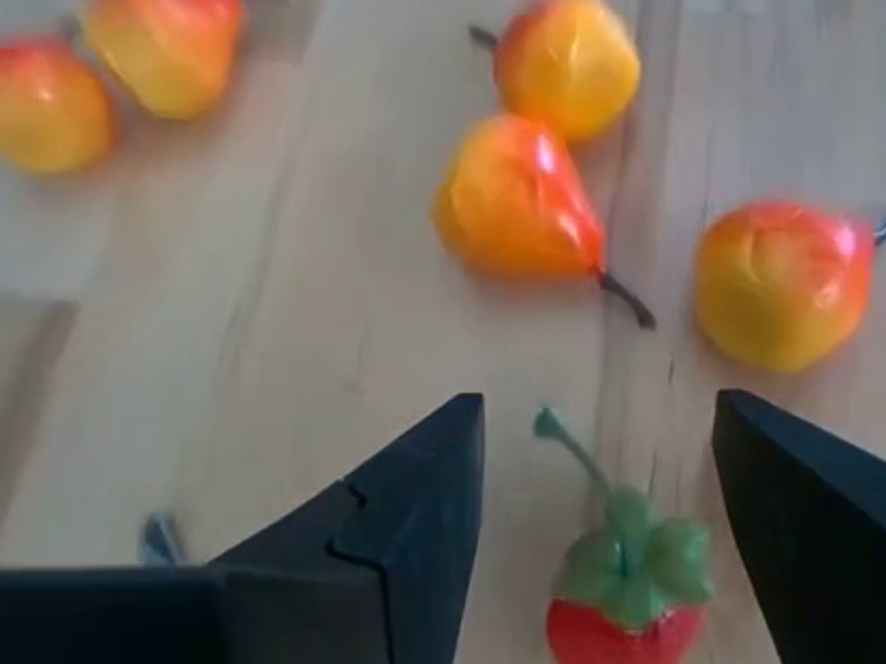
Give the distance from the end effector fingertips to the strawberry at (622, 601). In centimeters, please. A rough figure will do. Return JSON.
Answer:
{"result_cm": 3}
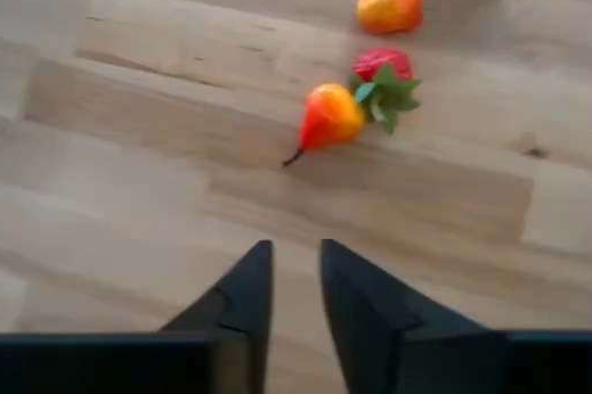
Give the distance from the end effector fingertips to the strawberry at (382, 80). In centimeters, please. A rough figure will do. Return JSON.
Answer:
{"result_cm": 10}
